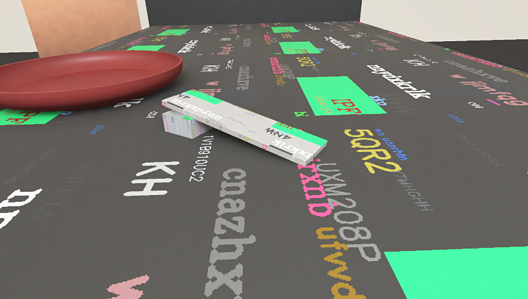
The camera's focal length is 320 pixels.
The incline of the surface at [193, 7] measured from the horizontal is 90 deg.
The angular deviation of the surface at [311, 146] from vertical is 81 deg.
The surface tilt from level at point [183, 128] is 90 deg.
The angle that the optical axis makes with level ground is 27 deg.
